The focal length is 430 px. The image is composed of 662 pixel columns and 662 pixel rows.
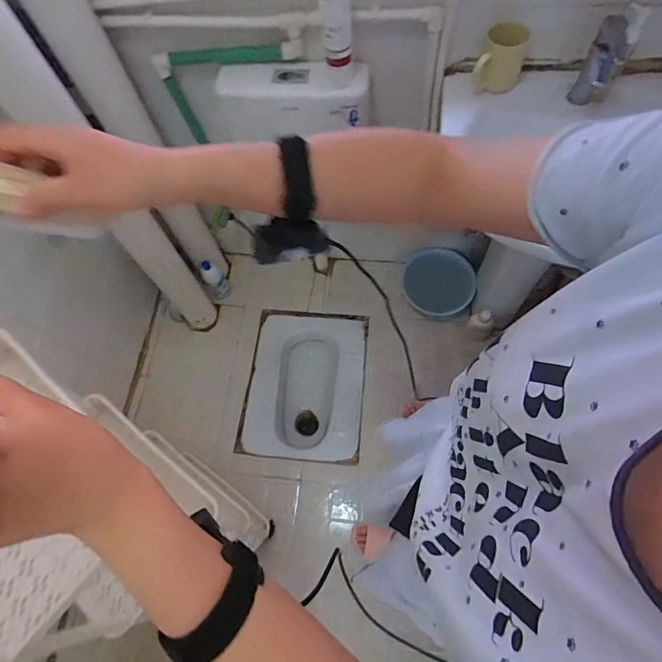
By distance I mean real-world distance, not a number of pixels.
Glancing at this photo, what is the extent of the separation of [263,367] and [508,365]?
1309mm

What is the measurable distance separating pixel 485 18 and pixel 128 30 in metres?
0.727

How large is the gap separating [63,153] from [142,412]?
1192 millimetres

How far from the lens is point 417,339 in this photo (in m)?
1.528

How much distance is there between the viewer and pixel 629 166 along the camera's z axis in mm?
252

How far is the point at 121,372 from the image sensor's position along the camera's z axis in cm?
124.7

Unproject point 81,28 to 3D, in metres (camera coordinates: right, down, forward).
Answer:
(-0.486, -0.589, 0.841)

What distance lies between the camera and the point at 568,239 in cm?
30.8

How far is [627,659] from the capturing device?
7.21 inches

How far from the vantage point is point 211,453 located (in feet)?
4.588

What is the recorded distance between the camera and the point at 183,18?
883 mm

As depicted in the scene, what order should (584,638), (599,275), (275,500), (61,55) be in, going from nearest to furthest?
(584,638) → (599,275) → (61,55) → (275,500)

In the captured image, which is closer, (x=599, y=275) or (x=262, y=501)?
(x=599, y=275)

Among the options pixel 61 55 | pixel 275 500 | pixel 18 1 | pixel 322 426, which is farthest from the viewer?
pixel 322 426

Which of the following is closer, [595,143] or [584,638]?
[584,638]

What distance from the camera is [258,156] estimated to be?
34.3 cm

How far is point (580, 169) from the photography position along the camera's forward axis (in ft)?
0.909

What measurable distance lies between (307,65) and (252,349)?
3.102 feet

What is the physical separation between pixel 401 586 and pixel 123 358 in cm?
100.3

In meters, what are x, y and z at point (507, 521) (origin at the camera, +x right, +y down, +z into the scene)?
(0.119, 0.128, 0.291)

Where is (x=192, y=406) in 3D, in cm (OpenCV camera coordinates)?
(-45.8, 25.1, 143.0)

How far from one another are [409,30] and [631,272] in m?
0.817

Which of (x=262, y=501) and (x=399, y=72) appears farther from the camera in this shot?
(x=262, y=501)
